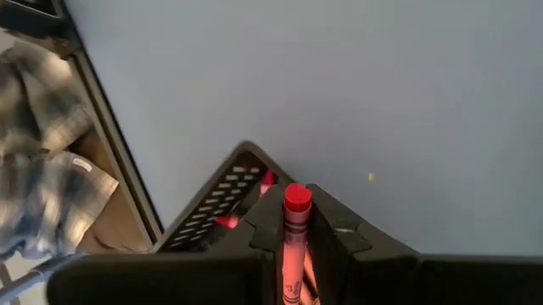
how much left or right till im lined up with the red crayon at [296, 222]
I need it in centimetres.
0.2 cm left

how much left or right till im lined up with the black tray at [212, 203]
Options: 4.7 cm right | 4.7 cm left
4.7 cm left

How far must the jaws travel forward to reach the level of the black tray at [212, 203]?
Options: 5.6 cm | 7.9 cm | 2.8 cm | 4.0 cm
5.6 cm

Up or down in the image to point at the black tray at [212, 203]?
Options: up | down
down

